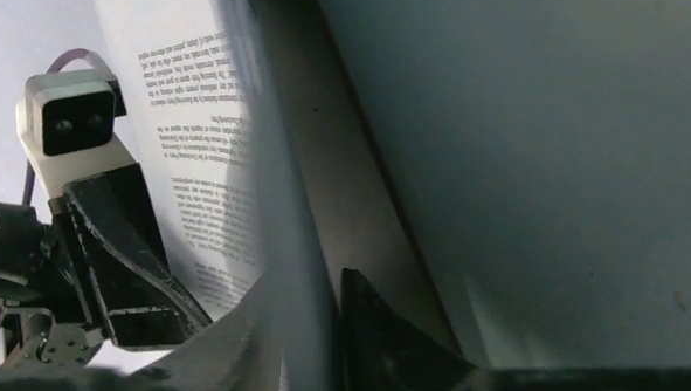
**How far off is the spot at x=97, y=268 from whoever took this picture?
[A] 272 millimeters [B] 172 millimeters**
A

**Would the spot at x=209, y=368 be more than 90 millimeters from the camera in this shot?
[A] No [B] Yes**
A

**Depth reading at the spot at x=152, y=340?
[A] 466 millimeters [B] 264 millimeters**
B

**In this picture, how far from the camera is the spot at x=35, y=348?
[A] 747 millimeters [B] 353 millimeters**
B

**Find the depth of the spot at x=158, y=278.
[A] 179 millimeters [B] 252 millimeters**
B

